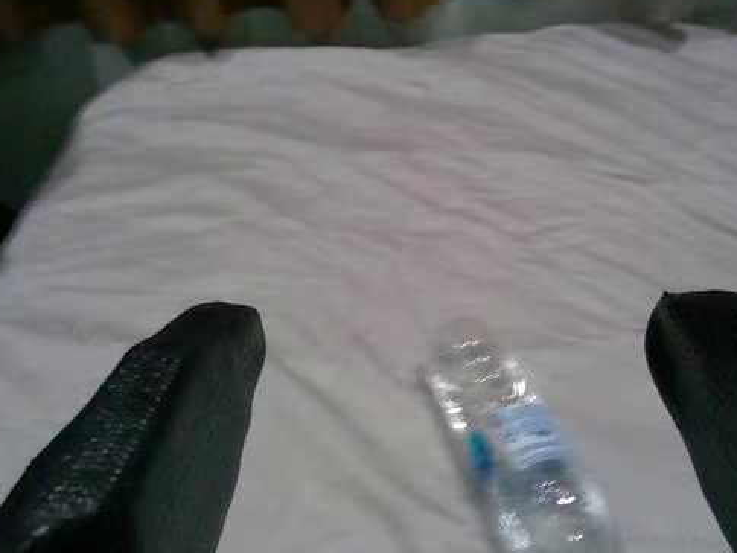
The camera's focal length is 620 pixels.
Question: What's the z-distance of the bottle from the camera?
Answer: About 0.341 metres.

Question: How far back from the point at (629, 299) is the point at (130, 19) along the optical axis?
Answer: About 0.366 metres.

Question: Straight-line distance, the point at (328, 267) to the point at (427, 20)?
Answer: About 0.556 metres.

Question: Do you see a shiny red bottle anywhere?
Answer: No.

